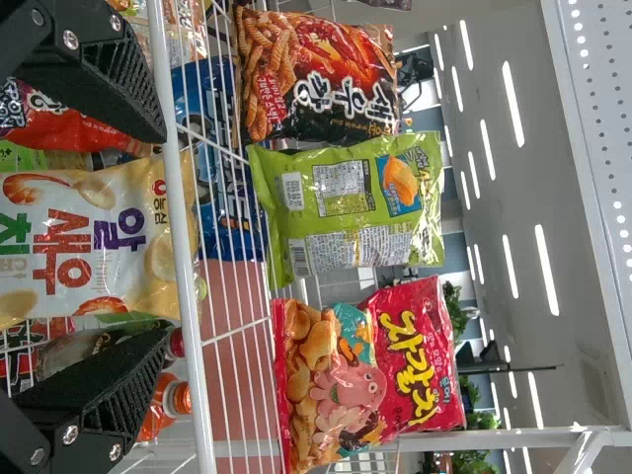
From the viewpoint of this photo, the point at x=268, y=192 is 43.1cm away.
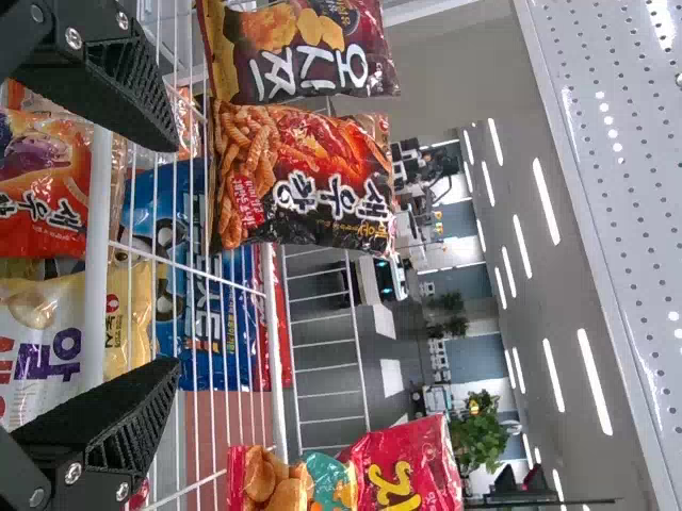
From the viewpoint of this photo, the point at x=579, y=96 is 45.0cm away.
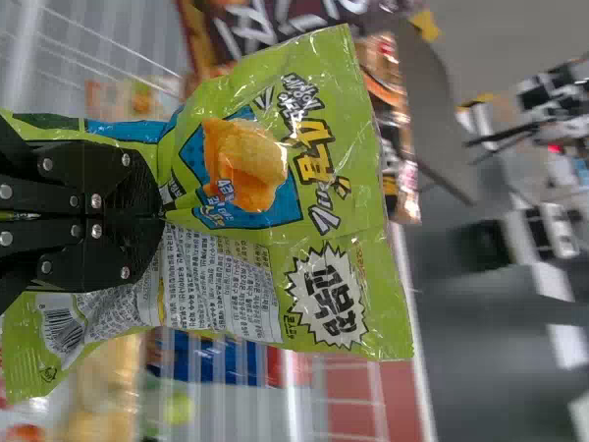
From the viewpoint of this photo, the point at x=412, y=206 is 32.5cm away.
